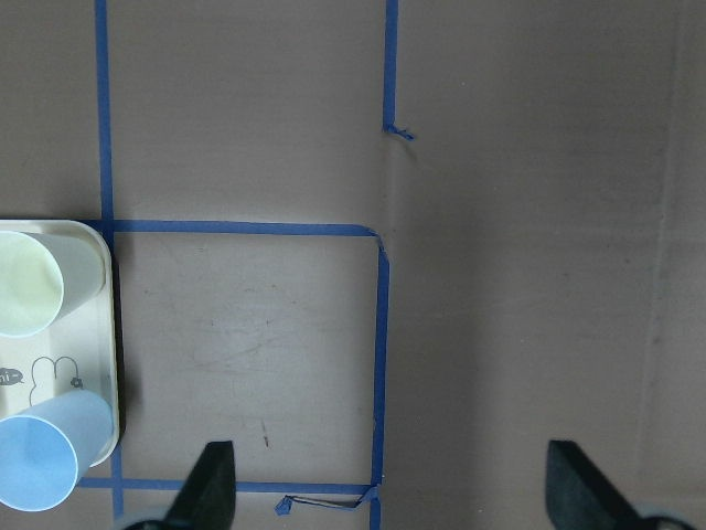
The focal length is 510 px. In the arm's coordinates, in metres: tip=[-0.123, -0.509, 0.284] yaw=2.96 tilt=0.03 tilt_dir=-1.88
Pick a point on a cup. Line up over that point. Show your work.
Cup: pixel (40, 468)
Where the gripper would land: (371, 305)
Gap right in the picture ≈ -0.279 m
Gap up in the picture ≈ -0.124 m
Picture right, in the arm's axes = (cos(yaw), sin(yaw)) = (cos(2.96), sin(2.96)) = (-0.984, 0.181)
Picture up, in the arm's axes = (-sin(yaw), cos(yaw)) = (-0.181, -0.984)
Move = gap right × picture right + gap up × picture up = -0.279 × (-0.984, 0.181) + (-0.124) × (-0.181, -0.984) = (0.297, 0.072) m
Goal = tip + move = (-0.123, -0.509) + (0.297, 0.072) = (0.174, -0.437) m
Distance to move = √(0.297² + 0.072²) = 0.306 m
Already lined up (within 0.02 m)? 0.306 ≥ 0.02, so no
